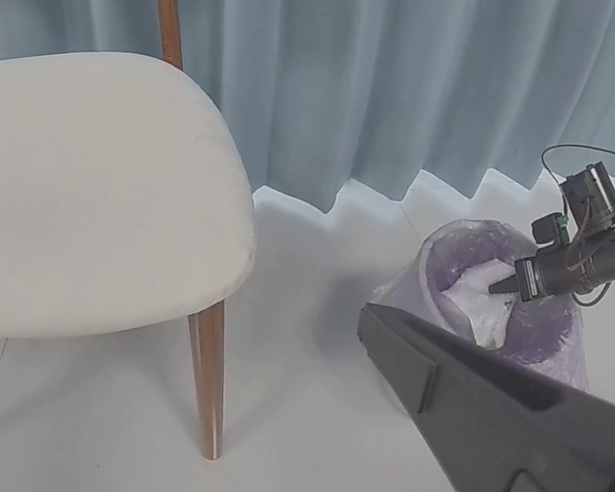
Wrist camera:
measured depth of the spot at pixel x=375, y=233 = 0.902 m
the spot at pixel x=298, y=102 / the spot at pixel x=405, y=433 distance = 0.584 m
the spot at pixel x=405, y=433 observed depth = 0.635 m
the spot at pixel x=276, y=377 depth value = 0.655 m
